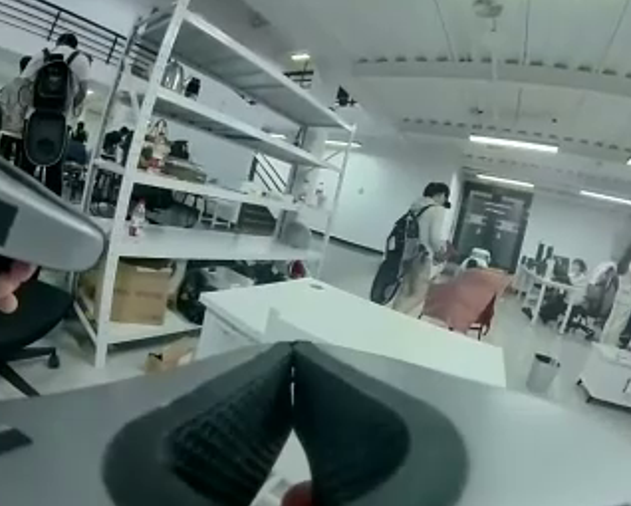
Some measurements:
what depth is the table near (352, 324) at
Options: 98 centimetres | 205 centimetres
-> 98 centimetres
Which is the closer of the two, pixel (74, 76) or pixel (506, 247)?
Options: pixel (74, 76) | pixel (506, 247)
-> pixel (74, 76)
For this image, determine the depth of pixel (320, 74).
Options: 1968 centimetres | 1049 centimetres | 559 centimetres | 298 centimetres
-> 298 centimetres
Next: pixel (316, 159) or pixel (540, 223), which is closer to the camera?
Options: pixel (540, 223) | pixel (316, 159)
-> pixel (316, 159)
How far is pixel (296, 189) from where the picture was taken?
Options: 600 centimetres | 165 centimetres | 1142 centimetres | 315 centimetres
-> 315 centimetres
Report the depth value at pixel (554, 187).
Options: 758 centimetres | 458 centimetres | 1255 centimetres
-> 458 centimetres
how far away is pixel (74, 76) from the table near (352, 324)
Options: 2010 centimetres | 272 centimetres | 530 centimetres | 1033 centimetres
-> 272 centimetres
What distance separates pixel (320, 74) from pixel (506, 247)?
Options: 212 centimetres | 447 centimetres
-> 447 centimetres
